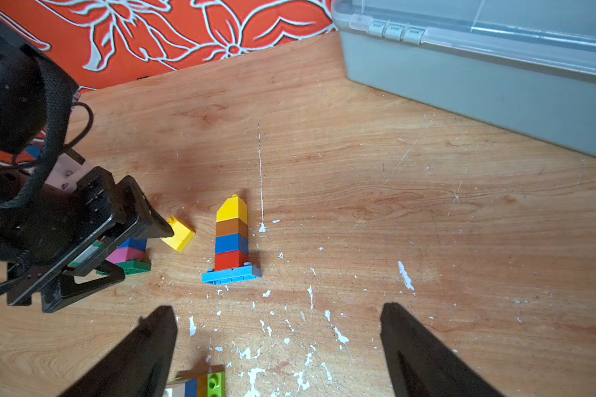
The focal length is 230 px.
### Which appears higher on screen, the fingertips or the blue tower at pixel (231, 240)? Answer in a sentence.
The blue tower at pixel (231, 240) is higher in the image.

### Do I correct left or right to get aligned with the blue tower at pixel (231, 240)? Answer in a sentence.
In the photo, the blue tower at pixel (231, 240) is found to the left of the gripper.

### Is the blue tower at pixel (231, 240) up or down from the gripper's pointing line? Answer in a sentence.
In gripper coordinates, the vertical direction toward the blue tower at pixel (231, 240) is down.

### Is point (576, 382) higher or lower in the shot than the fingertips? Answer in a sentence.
In the shot, point (576, 382) appears lower than the fingertips.

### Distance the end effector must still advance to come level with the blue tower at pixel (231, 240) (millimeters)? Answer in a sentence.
Counting only the direction the gripper points, the blue tower at pixel (231, 240) is ahead of the jaw tips by 170 millimeters.

